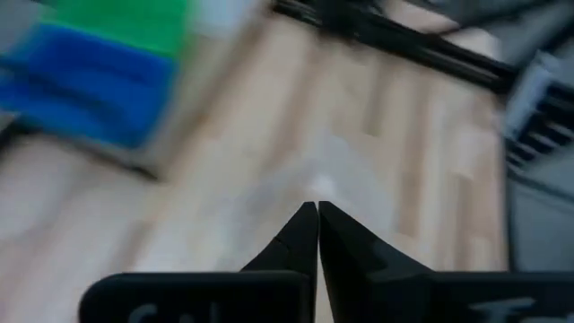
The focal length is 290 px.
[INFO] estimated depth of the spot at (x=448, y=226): 452 mm.
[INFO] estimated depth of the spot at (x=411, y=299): 40 mm.
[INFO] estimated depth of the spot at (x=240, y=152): 444 mm.
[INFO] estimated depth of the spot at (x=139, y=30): 426 mm.
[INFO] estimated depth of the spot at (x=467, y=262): 431 mm.
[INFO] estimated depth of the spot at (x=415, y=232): 437 mm.
